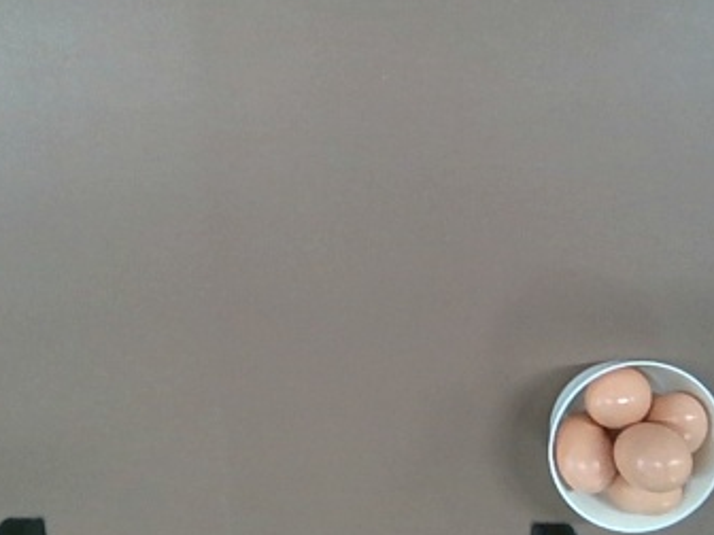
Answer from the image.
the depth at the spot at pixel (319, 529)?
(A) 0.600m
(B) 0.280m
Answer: A
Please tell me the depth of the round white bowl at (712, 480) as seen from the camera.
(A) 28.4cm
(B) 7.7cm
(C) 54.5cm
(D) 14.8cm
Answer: C
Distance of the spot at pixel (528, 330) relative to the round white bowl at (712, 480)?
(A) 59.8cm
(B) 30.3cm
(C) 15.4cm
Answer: C
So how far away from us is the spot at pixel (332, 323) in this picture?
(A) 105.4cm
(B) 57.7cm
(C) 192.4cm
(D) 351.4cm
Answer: B
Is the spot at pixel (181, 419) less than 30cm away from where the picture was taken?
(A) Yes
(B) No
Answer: B
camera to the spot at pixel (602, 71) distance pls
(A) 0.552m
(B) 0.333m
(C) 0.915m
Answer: A
